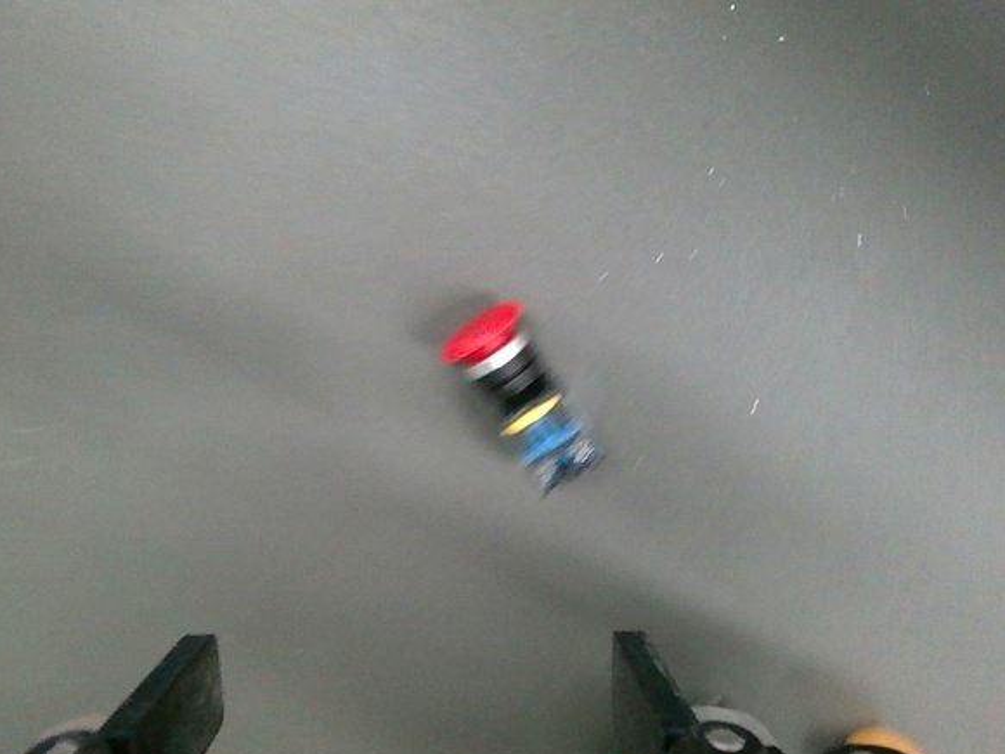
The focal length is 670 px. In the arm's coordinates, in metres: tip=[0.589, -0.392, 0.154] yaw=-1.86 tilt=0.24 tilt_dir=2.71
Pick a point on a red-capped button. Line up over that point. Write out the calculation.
Red-capped button: pixel (492, 328)
Going straight down, the gripper lands at: (449, 446)
Gap right in the picture ~ 0.020 m
Gap up in the picture ~ 0.061 m
Picture right, in the arm's axes = (cos(yaw), sin(yaw)) = (cos(-1.86), sin(-1.86)) = (-0.285, -0.958)
Picture up, in the arm's axes = (-sin(yaw), cos(yaw)) = (0.958, -0.285)
Move = gap right * picture right + gap up * picture up = 0.020 * (-0.285, -0.958) + 0.061 * (0.958, -0.285) = (0.053, -0.037) m
Goal = tip + move = (0.589, -0.392) + (0.053, -0.037) = (0.642, -0.429) m
Distance to move = sqrt(0.053**2 + (-0.037)**2) = 0.065 m
Lined up before moving (within 0.02 m)? 0.065 >= 0.02, so no
